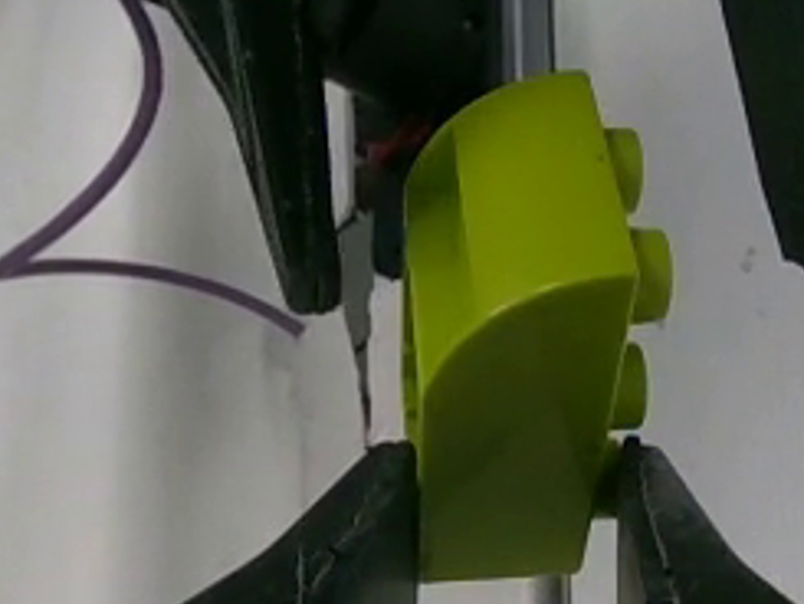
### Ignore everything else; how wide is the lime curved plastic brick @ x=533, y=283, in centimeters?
2.2 centimeters, roughly.

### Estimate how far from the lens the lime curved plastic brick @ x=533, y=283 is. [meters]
Roughly 0.116 meters from the viewpoint.

